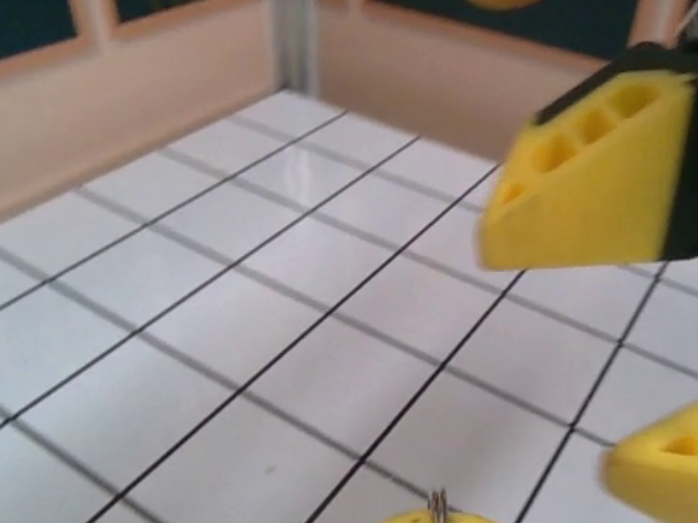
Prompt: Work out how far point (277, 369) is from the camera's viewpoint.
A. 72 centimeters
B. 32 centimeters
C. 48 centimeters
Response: C

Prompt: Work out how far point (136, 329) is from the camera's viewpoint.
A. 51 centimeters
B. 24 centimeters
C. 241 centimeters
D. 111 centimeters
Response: A

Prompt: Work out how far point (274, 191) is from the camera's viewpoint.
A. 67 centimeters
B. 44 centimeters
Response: A

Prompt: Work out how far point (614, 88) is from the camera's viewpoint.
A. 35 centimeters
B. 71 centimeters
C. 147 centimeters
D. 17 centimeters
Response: D

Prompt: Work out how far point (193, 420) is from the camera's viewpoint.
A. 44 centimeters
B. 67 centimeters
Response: A

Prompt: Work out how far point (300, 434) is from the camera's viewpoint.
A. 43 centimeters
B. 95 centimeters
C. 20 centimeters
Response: A

